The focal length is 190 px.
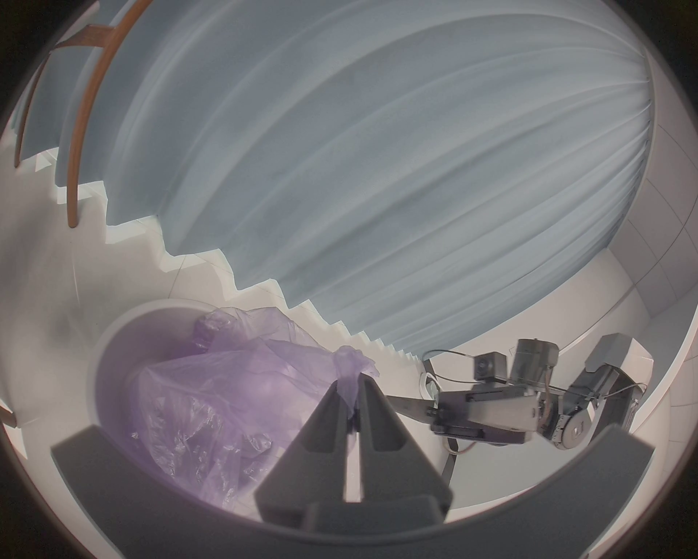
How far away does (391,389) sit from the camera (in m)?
1.004

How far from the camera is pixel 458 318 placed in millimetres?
1099

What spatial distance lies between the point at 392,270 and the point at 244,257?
0.435m

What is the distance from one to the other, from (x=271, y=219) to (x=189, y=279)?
0.845 feet

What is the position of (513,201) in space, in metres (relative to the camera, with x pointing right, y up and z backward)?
(0.507, 0.244, -0.441)

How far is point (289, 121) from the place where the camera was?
26.1 centimetres

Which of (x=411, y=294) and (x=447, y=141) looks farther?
(x=411, y=294)

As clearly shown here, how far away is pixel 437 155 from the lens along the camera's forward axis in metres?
0.284

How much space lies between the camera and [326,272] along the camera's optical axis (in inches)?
21.63

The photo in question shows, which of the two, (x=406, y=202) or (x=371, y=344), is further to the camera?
(x=371, y=344)

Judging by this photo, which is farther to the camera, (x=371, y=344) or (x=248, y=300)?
(x=371, y=344)

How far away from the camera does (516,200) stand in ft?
1.437

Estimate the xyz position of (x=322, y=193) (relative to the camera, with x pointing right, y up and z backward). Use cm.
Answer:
(-5.1, 16.9, -34.7)

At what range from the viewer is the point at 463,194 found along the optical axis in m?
0.401

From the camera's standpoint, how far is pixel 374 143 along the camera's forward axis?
29.8 cm

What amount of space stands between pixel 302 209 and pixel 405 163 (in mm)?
218

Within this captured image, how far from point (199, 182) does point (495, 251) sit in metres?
0.917

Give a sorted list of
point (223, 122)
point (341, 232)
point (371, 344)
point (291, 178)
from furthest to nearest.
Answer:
point (371, 344)
point (341, 232)
point (291, 178)
point (223, 122)

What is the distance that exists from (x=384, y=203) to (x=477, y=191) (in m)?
0.241

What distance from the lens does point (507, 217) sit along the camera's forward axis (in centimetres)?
49.0

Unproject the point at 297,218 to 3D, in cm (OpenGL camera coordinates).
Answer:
(-10.7, 12.9, -37.5)

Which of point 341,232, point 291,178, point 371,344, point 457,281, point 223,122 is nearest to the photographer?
point 223,122

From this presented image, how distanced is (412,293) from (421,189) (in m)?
0.424
